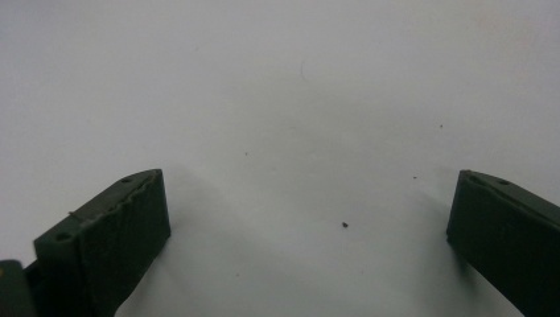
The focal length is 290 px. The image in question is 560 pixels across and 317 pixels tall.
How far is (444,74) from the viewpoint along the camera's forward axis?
14.4cm

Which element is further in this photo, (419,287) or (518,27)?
(518,27)

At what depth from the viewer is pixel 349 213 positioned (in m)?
0.117

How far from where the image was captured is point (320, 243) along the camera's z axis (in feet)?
0.368

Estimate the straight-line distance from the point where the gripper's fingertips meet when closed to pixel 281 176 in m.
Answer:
0.013

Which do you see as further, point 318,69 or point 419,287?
point 318,69

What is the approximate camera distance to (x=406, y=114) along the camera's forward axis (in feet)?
0.440

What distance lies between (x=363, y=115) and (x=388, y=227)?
0.170ft

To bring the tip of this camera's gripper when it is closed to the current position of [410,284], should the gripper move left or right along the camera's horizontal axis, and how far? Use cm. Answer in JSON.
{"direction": "right", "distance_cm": 3.9}

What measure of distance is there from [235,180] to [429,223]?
81 millimetres

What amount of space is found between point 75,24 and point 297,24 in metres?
0.123

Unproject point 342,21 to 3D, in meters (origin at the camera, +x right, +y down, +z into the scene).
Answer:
(0.035, -0.076, 0.159)

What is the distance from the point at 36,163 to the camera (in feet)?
0.416

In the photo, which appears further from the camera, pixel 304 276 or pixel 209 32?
pixel 209 32

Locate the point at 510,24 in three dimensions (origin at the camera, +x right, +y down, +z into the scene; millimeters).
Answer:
(128, -74, 158)

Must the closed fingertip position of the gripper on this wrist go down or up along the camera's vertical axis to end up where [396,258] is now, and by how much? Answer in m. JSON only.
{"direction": "down", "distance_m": 0.032}

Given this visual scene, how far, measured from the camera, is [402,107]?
136 mm

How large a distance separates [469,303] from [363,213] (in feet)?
0.157

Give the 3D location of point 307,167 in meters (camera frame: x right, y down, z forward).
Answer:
(0.012, 0.004, 0.125)

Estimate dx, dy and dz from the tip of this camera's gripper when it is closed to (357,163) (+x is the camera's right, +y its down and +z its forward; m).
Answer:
(0.025, -0.004, 0.012)

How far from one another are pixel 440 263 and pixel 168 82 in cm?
14.2

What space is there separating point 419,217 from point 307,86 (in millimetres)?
77

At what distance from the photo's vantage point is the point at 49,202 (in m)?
0.120

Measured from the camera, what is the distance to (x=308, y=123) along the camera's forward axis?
131 millimetres

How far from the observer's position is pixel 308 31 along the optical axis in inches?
6.13
